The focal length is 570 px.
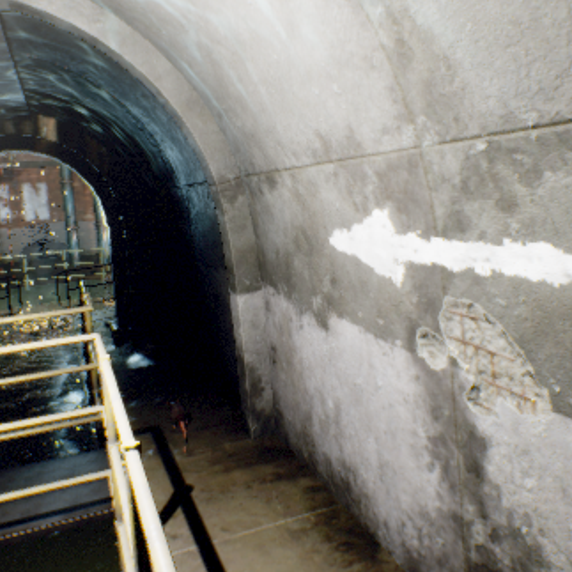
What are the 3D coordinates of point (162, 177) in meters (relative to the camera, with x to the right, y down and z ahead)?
(-1.75, -1.55, 7.83)

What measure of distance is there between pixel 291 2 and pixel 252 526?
308 cm

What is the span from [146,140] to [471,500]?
239 inches

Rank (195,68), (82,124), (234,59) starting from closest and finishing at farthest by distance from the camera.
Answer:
(234,59), (195,68), (82,124)

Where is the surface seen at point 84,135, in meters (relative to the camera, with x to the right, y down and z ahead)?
(-3.86, -2.91, 10.52)

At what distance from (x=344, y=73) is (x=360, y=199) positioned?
667 millimetres

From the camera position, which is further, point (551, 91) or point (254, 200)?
point (254, 200)

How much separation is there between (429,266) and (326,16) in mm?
1185

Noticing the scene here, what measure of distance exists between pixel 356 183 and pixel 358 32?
32.4 inches

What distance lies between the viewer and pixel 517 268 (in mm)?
2042

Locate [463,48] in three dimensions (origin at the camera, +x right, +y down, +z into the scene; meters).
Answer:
(0.60, -0.81, 1.87)

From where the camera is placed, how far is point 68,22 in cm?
400

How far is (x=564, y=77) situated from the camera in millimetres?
1601

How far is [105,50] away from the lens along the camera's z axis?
14.0 feet

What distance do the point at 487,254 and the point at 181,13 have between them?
2.48m

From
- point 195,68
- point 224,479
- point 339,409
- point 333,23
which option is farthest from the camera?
point 224,479

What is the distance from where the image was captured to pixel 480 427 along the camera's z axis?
2.43m

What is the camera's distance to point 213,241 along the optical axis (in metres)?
6.11

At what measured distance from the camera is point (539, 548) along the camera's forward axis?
224 centimetres

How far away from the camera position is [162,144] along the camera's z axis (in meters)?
6.65

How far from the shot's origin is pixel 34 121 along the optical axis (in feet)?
33.4

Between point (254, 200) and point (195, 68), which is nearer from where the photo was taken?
point (195, 68)

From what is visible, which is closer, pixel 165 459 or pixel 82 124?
pixel 165 459
